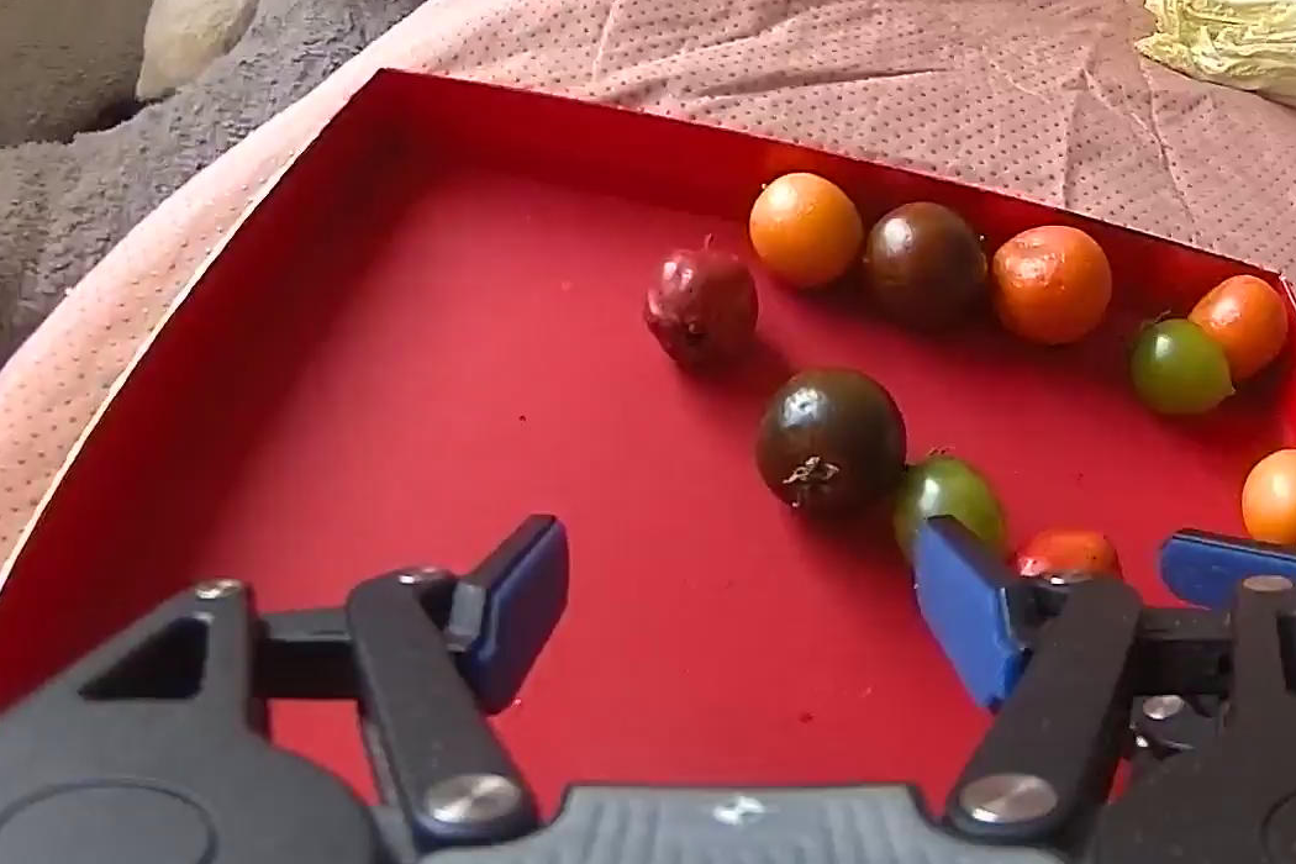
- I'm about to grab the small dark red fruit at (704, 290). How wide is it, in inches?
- About 1.2 inches.
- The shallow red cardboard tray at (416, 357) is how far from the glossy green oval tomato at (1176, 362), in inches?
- About 8.9 inches.
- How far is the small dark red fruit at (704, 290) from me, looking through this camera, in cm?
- About 24.5 centimetres.
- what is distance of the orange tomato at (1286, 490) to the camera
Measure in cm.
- About 23.0 centimetres.
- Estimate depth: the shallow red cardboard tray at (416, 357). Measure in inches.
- About 9.7 inches.
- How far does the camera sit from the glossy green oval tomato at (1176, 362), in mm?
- About 264 millimetres.
